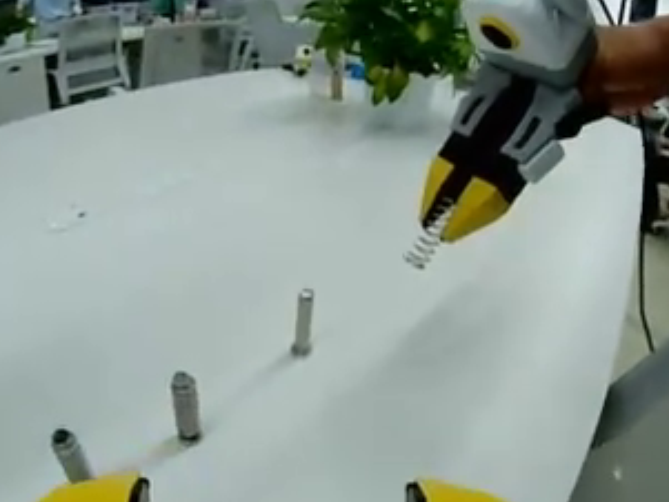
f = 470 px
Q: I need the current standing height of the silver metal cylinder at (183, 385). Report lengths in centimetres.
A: 5
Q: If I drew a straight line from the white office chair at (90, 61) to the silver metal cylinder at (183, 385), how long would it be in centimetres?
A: 308
